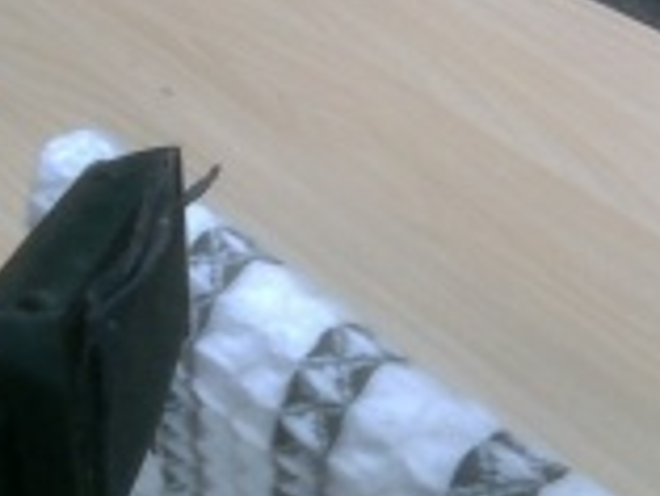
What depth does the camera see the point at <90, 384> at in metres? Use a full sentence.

The camera depth at the point at <90, 384> is 0.073 metres.

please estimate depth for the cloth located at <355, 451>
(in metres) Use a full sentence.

The cloth located at <355, 451> is at a depth of 0.158 metres.

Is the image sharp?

No, it is blurry and lacks fine detail.

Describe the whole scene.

A white, crumpled cloth-like item with bands of dark geometric pattern lies on a light wood-grain surface. A dark, blackish-green object with angular edges covers part of it at the left. The rest of the surface in view is mostly bare.

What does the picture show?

It shows a dark angular object in front of a white item with dark patterned bands on a light wood-grain surface.

